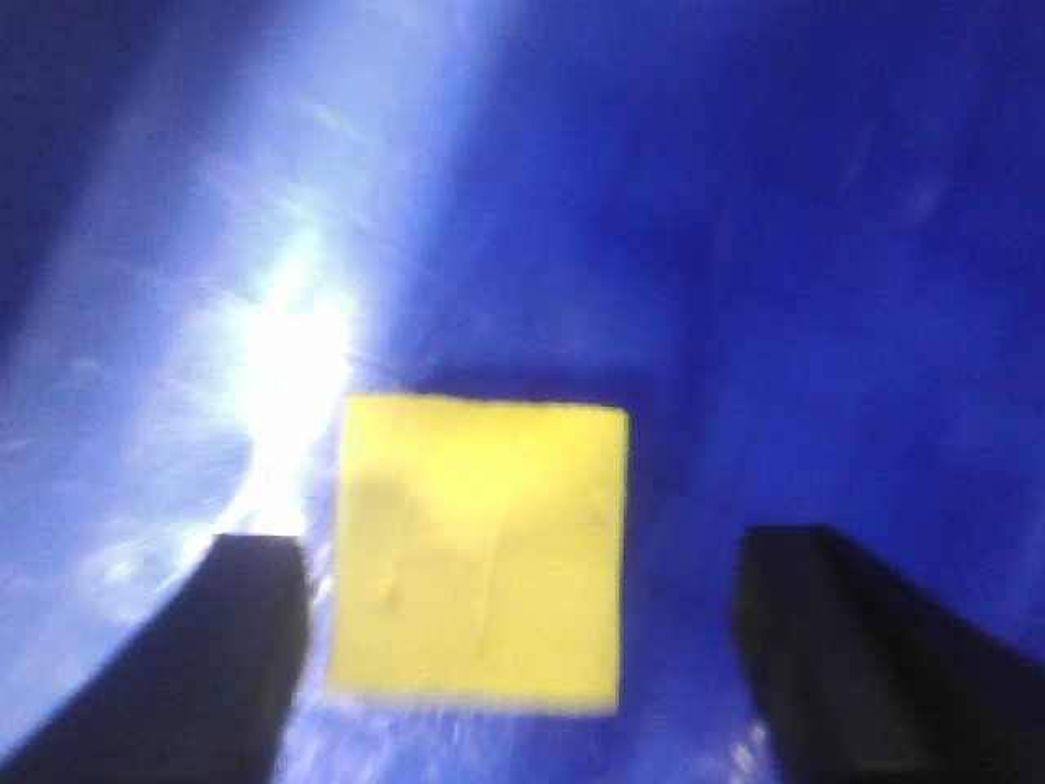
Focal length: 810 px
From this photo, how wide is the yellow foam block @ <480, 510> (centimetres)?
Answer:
5.5 cm
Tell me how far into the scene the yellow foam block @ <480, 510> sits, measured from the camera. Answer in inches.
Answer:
6.2 in
